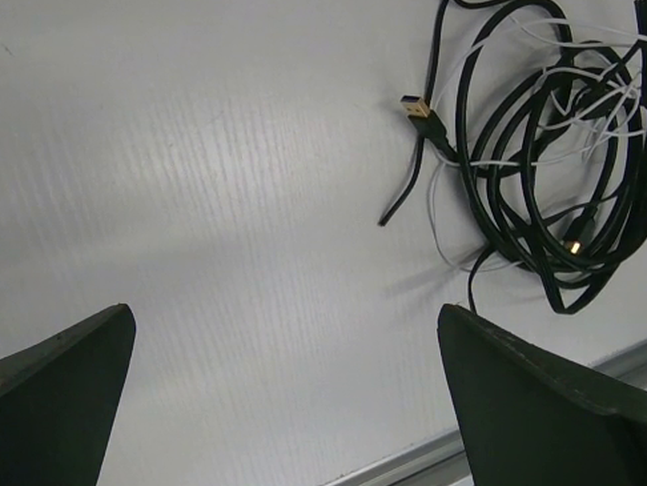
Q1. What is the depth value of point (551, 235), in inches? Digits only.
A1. 14.0

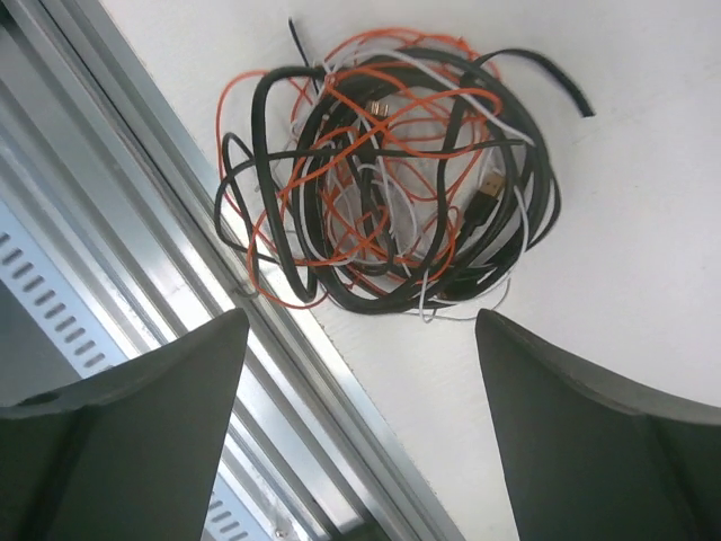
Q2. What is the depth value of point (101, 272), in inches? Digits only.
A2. 11.4

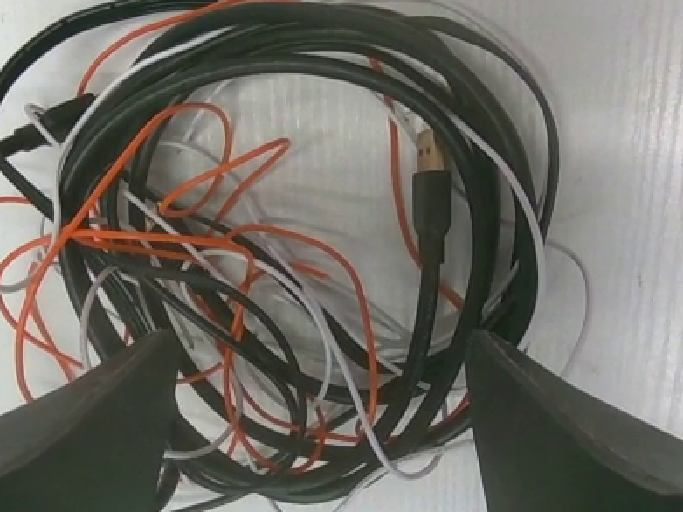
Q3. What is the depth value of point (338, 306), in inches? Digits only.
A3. 9.2

